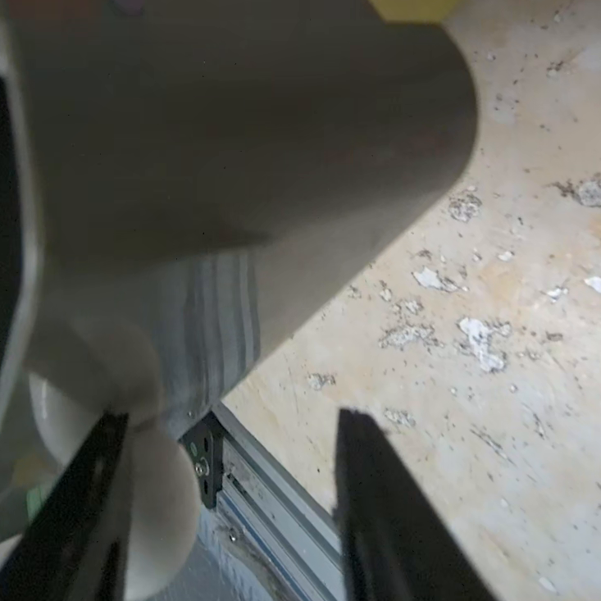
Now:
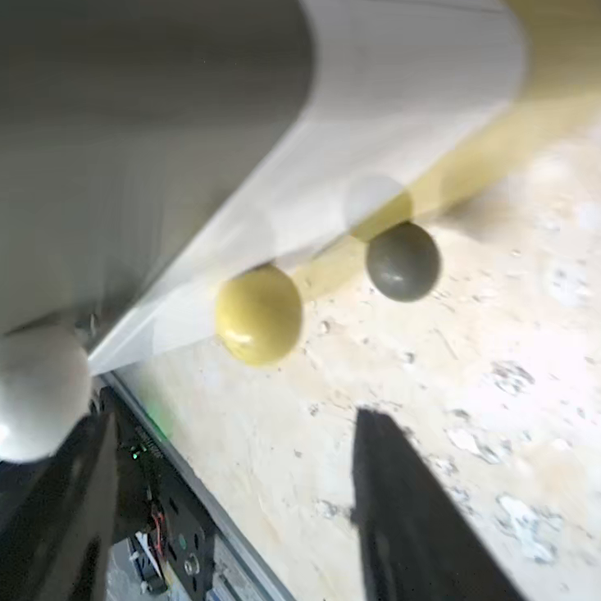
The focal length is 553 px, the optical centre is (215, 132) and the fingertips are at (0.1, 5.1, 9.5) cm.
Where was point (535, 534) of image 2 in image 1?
[490, 346]
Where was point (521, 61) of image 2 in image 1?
out of view
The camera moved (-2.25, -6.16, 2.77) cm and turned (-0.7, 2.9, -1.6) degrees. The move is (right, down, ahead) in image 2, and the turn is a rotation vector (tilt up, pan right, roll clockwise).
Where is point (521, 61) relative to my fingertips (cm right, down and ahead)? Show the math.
Match in image 1: out of view, so can't triangulate
Depth ≈ 12.9 cm
Right of the camera ≈ 7.1 cm
Down from the camera ≈ -1.5 cm
From the fingertips = (right, down, depth) - fingertips = (7.1, -1.5, 12.9) - (0.1, 5.1, 9.5) = (7.0, -6.6, 3.4) cm
If I closed now, would that point be between the fingertips? no
